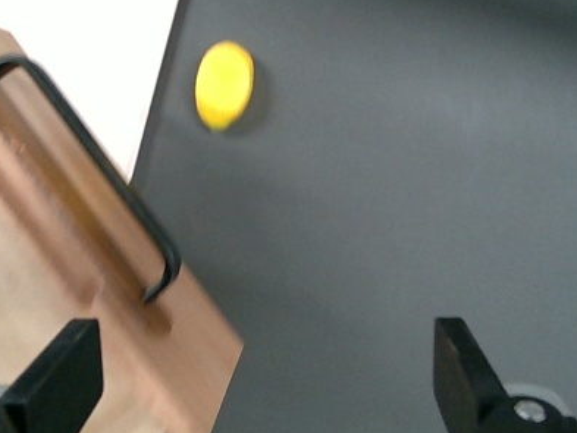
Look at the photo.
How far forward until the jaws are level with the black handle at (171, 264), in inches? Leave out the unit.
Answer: 3.7
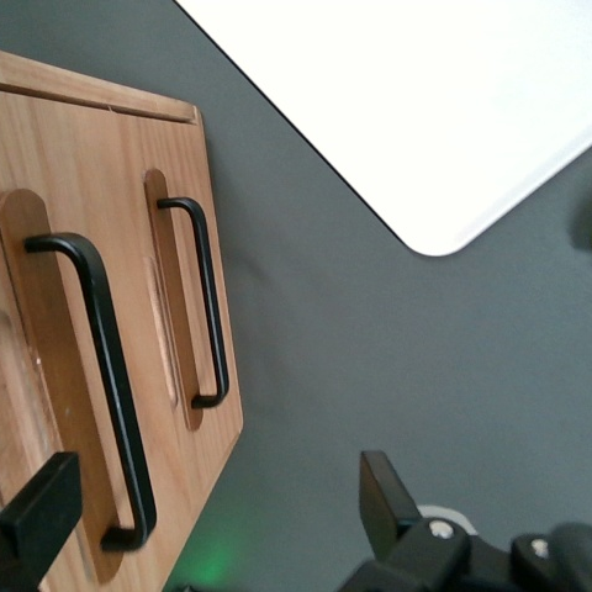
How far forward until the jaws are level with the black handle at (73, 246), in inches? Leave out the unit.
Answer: 2.3
